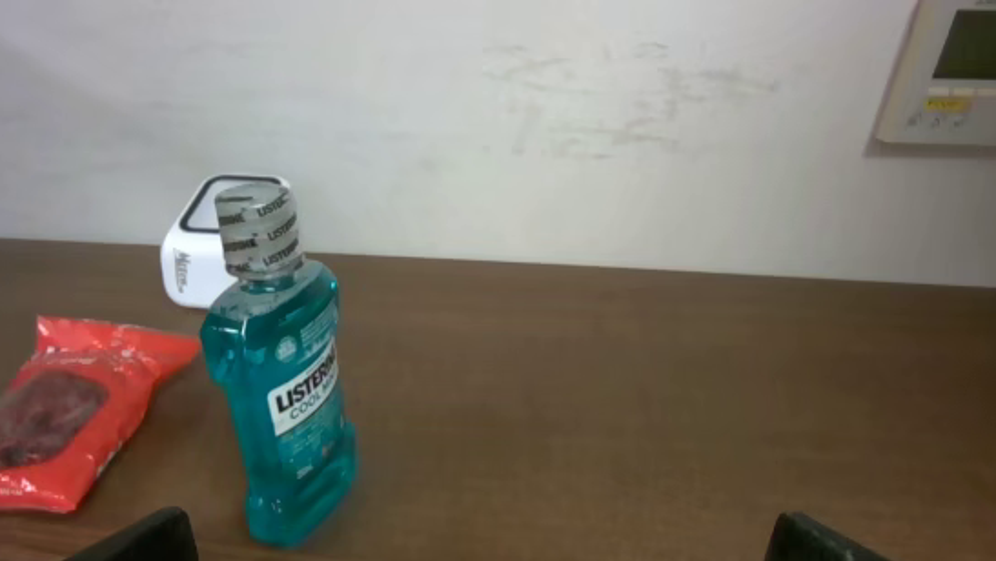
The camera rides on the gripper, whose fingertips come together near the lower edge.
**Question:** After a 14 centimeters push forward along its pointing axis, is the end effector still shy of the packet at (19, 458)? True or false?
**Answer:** true

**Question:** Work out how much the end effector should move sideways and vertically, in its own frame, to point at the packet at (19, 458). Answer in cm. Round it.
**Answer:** left 24, down 12

